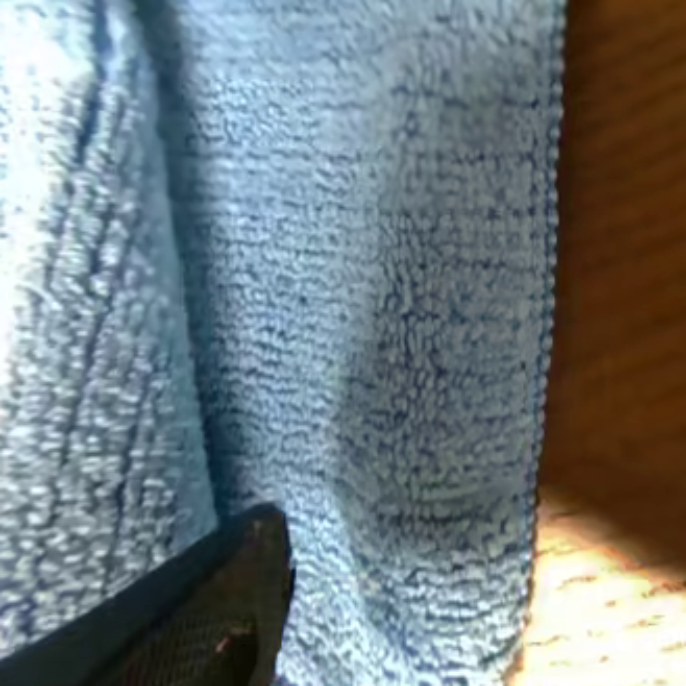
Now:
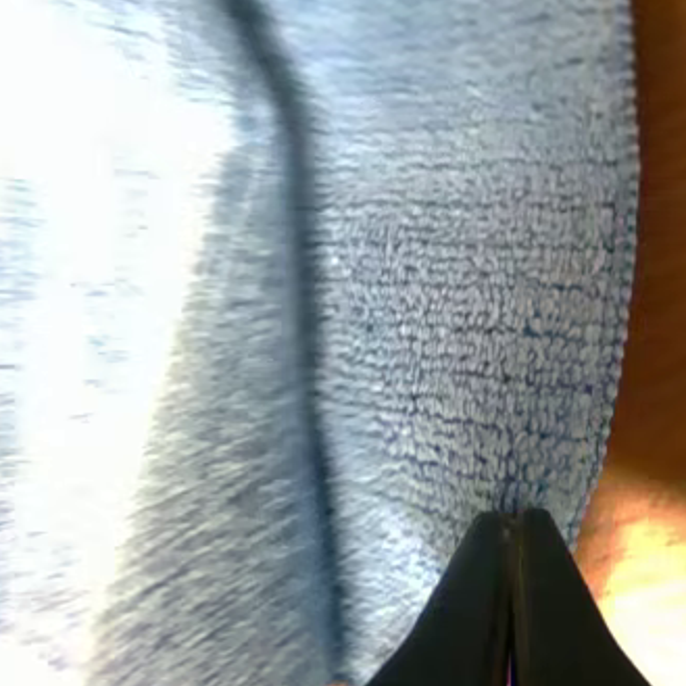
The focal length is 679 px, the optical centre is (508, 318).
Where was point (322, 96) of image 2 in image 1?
[204, 13]
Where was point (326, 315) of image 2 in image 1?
[215, 280]
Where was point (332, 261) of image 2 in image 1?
[221, 215]
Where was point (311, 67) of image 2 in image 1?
out of view
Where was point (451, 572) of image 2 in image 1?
on the gripper
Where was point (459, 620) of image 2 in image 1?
on the gripper
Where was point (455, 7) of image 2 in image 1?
out of view
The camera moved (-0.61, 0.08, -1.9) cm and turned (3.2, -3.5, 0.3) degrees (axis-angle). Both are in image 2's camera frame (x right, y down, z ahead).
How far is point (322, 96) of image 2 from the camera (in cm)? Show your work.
Same point in image 1: (204, 13)
Lens distortion: small
With the camera's turn undone = (204, 13) rotated by (-3.2, 3.5, -0.3) degrees = (257, 66)
Shift in x = 257 - 322 = -65 px
Pixels from centre = 257 - 508 = -251 px
Depth = (focal length * move right - pixels from centre * move ahead) / shift = (679 * (-0.61) - (-251) * (-1.9)) / (-65) = (-414.19 - 476.9) / (-65) = -891.09 / (-65) = 13.7 cm
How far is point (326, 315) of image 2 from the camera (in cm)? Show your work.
Same point in image 1: (215, 280)
Lens distortion: small
With the camera's turn undone = (215, 280) rotated by (-3.2, 3.5, -0.3) degrees = (263, 320)
Shift in x = 263 - 326 = -63 px
Pixels from centre = 263 - 508 = -245 px
Depth = (focal length * move right - pixels from centre * move ahead) / shift = (679 * (-0.61) - (-245) * (-1.9)) / (-63) = (-414.19 - 465.5) / (-63) = -879.69 / (-63) = 14.0 cm
